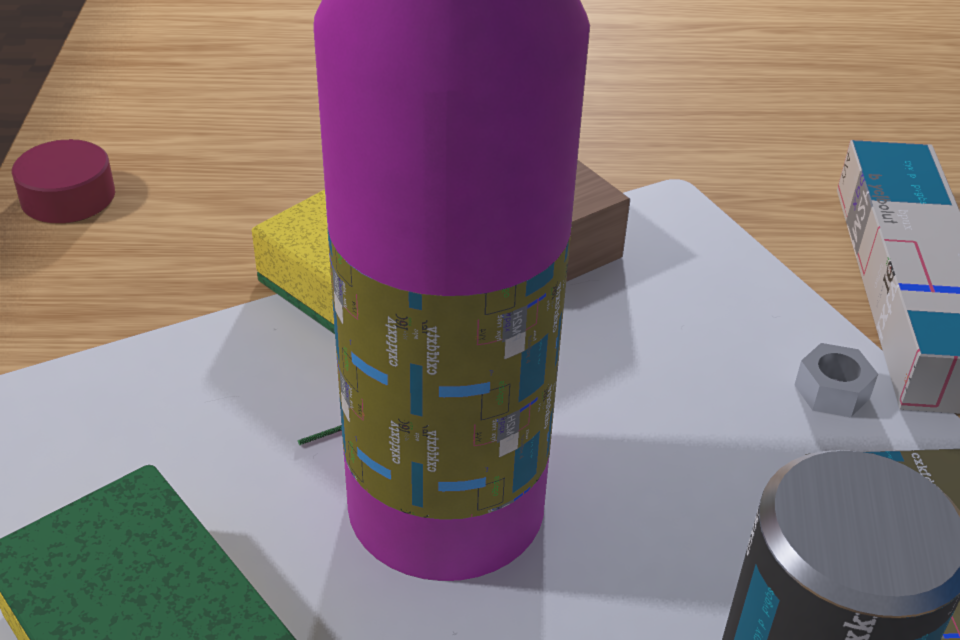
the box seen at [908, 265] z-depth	60.7 centimetres.
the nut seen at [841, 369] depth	58.9 centimetres.
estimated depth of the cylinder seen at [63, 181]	66.8 centimetres.
